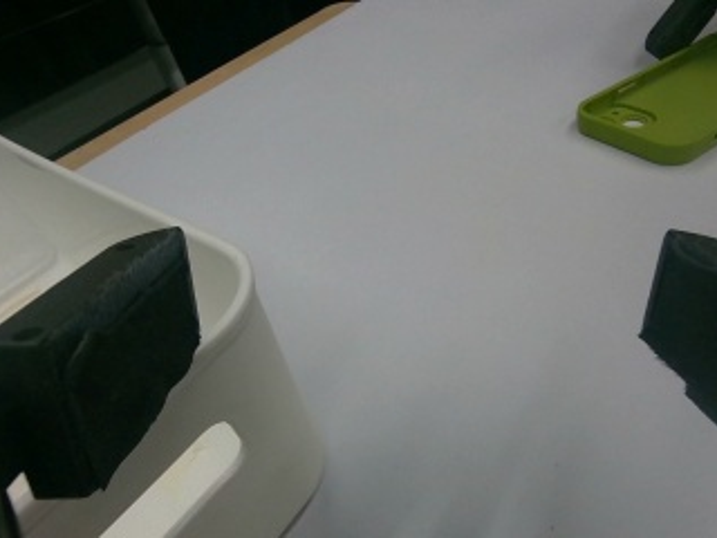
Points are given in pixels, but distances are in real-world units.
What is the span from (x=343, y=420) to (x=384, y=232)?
11.4 cm

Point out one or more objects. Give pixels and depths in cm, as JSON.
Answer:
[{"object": "white bin", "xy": [249, 370], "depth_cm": 12.0}]

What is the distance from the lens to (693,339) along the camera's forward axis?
0.075 metres

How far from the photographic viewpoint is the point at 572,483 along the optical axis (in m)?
0.153

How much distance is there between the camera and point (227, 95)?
0.474m

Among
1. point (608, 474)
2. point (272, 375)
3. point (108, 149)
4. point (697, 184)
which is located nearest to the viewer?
point (272, 375)

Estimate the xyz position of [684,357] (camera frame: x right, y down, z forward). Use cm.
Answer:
(5.4, 1.5, 7.7)

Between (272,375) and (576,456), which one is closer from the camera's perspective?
(272,375)

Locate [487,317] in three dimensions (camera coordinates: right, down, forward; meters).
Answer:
(0.057, 0.021, 0.211)

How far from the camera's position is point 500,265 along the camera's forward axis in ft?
0.762

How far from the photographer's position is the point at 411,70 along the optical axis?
1.401ft

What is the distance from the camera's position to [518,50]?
1.360 ft

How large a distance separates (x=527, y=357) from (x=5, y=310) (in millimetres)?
286

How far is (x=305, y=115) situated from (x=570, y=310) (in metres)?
0.282

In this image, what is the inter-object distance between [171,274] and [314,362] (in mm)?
138

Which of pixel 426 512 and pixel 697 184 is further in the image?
pixel 697 184

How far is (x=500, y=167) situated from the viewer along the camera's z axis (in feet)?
0.963

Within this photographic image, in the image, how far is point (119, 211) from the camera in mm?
161
